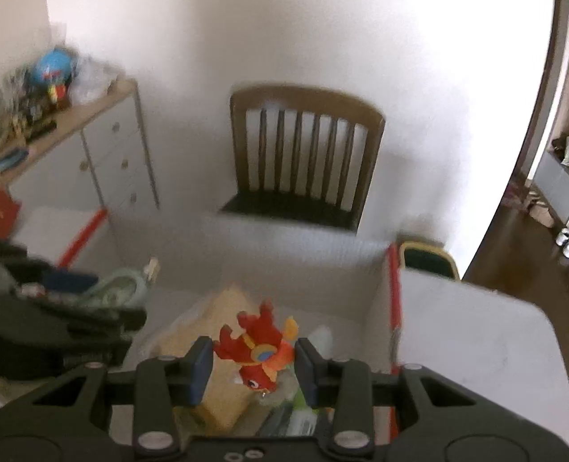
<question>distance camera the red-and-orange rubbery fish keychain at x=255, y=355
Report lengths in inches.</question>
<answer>5.1</answer>
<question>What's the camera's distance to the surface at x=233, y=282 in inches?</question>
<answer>13.1</answer>
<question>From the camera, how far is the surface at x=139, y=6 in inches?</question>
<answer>31.0</answer>
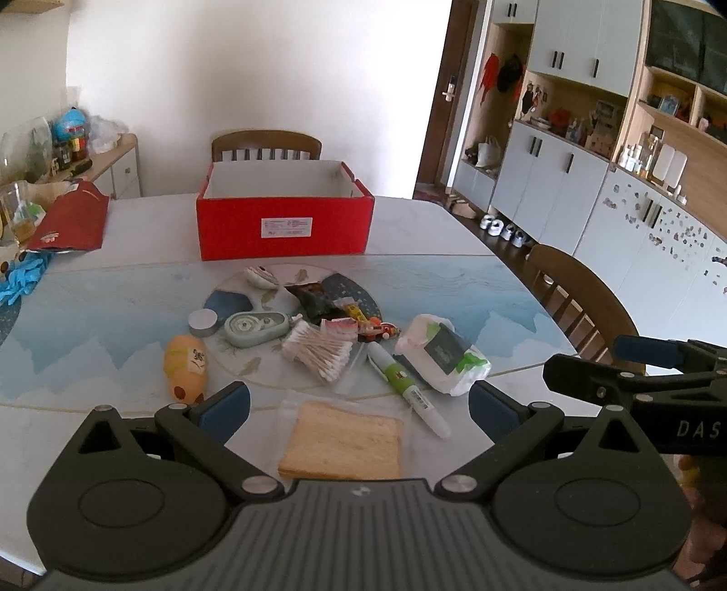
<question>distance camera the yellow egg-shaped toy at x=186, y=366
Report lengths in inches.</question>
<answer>11.6</answer>
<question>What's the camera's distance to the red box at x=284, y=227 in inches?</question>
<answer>20.2</answer>
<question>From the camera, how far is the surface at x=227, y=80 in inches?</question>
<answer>41.6</answer>
